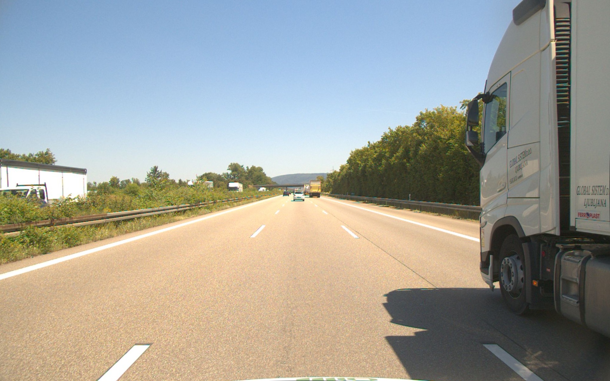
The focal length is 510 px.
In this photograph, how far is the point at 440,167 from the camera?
4493cm

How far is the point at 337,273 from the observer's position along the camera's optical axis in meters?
9.63

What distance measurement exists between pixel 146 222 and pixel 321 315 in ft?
51.9

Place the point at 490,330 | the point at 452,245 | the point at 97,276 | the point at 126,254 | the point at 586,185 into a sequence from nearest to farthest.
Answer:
the point at 586,185 → the point at 490,330 → the point at 97,276 → the point at 126,254 → the point at 452,245

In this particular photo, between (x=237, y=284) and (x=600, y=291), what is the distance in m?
5.39

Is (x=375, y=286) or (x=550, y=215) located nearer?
(x=550, y=215)

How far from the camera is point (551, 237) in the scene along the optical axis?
5969 millimetres

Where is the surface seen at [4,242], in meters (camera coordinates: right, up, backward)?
(-6.48, -1.11, -10.90)

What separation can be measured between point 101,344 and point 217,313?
5.18 ft

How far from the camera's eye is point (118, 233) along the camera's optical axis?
1762 centimetres

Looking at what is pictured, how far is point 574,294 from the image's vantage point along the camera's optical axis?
16.9 feet

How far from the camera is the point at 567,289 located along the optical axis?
17.1 ft

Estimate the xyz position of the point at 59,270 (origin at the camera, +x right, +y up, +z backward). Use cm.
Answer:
(-475, -150, -974)

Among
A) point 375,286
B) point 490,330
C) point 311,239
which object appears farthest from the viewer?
point 311,239

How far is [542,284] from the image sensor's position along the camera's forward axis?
235 inches

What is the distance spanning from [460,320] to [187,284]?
173 inches

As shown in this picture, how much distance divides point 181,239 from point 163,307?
951 cm

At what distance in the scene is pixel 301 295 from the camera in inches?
295

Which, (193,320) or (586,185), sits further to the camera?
(193,320)

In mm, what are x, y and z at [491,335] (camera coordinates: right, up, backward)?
(1968, -1537, -5575)

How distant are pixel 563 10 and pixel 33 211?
12.2 meters

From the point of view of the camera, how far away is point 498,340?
17.4 feet
